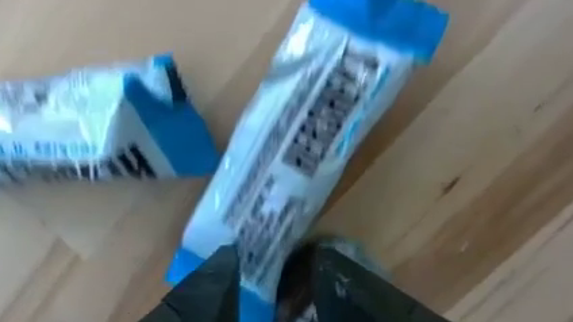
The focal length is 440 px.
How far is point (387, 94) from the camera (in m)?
0.089
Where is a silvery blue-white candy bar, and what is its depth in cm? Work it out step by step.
Position in the image: (100, 122)
Opposite edges: (44, 79), (59, 182)
Size in the image = sqrt((59 - 44)^2 + (182 - 79)^2) = 104 px
Real size ≈ 2.7 cm
Distance = focal length * real size / size in the image = 440 * 2.7 / 104 = 11.4 cm
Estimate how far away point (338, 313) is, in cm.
8.6
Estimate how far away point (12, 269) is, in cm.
14.2
